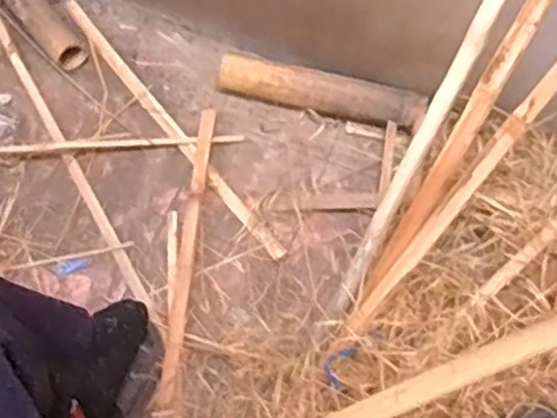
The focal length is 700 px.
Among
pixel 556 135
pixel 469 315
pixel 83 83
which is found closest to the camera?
pixel 469 315

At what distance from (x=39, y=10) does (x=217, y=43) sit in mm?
316

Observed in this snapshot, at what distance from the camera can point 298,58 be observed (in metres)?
1.236

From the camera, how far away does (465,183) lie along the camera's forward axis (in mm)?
882

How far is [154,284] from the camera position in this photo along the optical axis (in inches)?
41.72

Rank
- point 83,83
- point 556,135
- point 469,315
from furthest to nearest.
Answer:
point 83,83, point 556,135, point 469,315

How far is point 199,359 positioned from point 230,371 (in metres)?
0.074

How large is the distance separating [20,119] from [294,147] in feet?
1.493

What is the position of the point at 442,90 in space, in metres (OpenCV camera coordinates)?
(0.181, -0.130, 0.794)

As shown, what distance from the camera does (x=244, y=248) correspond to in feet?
3.551

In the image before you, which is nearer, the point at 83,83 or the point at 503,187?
the point at 503,187

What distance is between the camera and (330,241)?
1.101 m

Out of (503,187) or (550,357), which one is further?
(503,187)

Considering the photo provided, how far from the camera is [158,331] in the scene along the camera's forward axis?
1.011 metres

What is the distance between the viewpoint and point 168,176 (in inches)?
44.73

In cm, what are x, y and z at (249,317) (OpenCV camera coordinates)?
(-4.4, 16.0, 102.2)

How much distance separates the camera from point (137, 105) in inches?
46.80

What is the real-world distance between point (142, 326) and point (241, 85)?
0.434 m

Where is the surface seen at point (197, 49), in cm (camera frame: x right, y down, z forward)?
(-14.4, -27.9, 125.9)

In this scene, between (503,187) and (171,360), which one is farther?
(503,187)

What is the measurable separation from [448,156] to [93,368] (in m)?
0.544

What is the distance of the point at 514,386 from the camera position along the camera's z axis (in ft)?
3.057

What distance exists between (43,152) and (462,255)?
675 mm
